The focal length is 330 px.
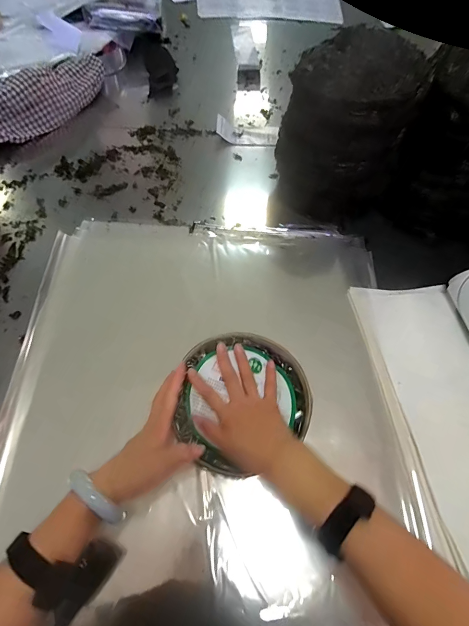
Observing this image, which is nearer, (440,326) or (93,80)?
(440,326)

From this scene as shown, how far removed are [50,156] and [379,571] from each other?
999 millimetres

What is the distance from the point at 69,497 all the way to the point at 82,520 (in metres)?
0.026

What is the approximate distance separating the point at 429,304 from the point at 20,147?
0.936m

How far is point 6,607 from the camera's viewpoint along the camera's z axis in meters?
0.284

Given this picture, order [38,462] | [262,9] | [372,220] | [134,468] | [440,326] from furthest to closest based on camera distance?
[262,9] → [372,220] → [440,326] → [38,462] → [134,468]

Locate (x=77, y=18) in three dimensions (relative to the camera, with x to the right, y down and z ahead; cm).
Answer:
(-44.1, -82.6, 93.6)

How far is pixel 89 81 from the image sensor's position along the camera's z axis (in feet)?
2.775

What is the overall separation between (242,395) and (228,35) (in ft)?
3.849

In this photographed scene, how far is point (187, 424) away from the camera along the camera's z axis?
1.384 feet

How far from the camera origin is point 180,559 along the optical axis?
0.508 metres

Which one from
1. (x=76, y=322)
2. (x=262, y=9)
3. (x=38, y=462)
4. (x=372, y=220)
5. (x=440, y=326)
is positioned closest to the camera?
(x=38, y=462)

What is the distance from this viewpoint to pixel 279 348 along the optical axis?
48.1cm

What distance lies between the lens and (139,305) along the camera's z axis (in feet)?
1.792

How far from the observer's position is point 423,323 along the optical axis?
573 mm

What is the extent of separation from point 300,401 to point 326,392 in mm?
65

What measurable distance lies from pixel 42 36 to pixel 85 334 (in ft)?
2.899

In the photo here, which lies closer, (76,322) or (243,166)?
(76,322)

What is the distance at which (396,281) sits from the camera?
0.614 meters

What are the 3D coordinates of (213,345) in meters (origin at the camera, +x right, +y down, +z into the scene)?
(-0.029, 0.046, 0.471)

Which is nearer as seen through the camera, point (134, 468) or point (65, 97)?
point (134, 468)

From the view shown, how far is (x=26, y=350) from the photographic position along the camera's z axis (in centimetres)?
48.3

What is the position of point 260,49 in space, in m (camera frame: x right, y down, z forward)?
(0.080, -0.817, 1.038)
